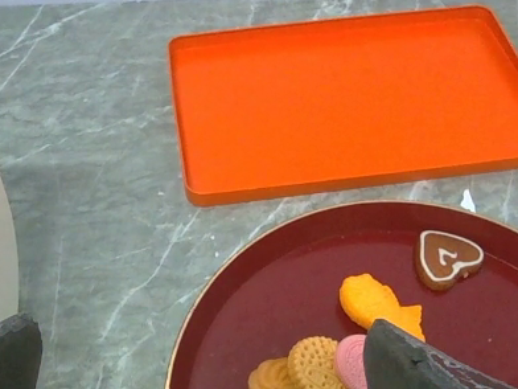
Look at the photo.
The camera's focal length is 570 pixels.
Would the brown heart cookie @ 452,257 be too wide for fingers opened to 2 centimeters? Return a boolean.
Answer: true
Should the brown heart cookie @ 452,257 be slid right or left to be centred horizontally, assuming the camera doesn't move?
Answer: left
